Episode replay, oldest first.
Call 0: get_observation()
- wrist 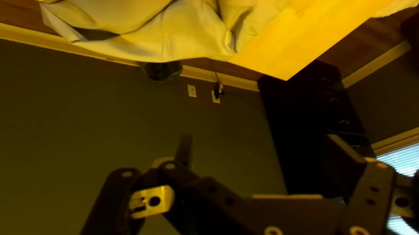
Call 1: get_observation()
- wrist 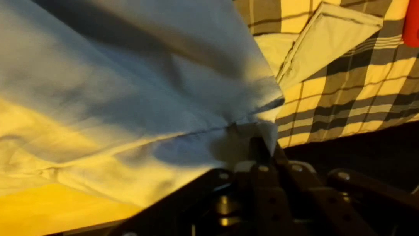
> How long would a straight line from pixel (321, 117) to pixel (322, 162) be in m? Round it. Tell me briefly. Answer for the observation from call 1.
The distance from pixel (321, 117) to pixel (322, 162) is 0.5 m.
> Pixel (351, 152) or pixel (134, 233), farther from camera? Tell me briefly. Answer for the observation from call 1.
Measured from the camera, the farther of pixel (351, 152) and pixel (134, 233) is pixel (351, 152).
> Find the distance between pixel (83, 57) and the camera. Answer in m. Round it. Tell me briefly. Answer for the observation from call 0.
Relative to the camera, pixel (83, 57) sits at a depth of 1.5 m.
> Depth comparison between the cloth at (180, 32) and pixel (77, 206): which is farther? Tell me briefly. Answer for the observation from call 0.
Given the cloth at (180, 32) and pixel (77, 206), the farther one from the lens is pixel (77, 206).
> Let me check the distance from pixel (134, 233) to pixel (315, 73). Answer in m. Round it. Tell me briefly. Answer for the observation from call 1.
The Euclidean distance from pixel (134, 233) to pixel (315, 73) measures 0.9 m.
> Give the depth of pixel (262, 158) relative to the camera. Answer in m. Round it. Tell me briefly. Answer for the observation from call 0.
The depth of pixel (262, 158) is 1.9 m.
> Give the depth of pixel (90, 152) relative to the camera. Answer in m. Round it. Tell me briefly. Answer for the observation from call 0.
The estimated depth of pixel (90, 152) from the camera is 1.3 m.
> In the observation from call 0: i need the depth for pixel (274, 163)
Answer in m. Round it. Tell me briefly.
From the lens, pixel (274, 163) is about 2.0 m away.
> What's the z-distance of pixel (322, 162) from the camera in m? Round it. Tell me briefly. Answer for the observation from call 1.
Pixel (322, 162) lies at roughly 1.5 m from the camera.
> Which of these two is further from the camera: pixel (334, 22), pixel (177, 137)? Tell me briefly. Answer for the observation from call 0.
For pixel (334, 22) versus pixel (177, 137), the deeper object is pixel (177, 137).
